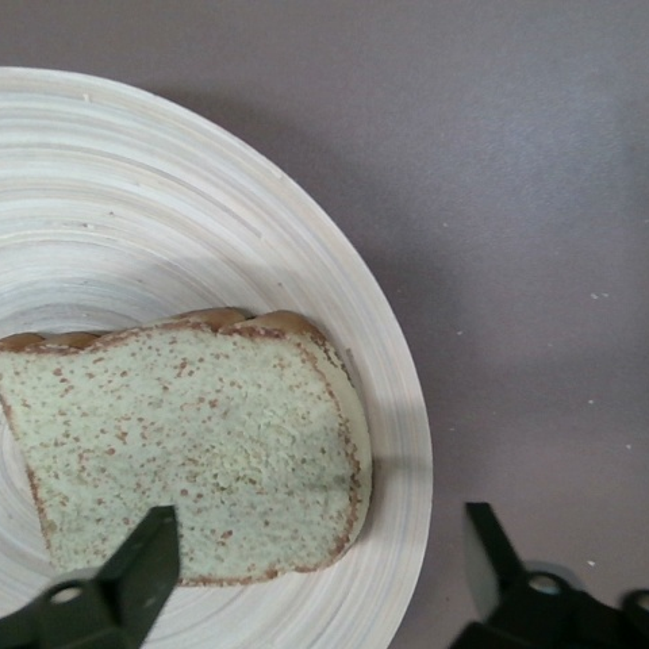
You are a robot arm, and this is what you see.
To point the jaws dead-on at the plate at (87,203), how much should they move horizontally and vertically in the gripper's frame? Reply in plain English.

To center the plate at (87,203) on the tool axis, the gripper moves 92 mm to the left and 102 mm up.

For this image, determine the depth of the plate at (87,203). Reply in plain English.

The depth is 200 mm.

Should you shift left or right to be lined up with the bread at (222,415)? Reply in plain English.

I'd say left.

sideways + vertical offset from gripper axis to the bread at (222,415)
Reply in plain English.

Shift 39 mm to the left and 22 mm up.

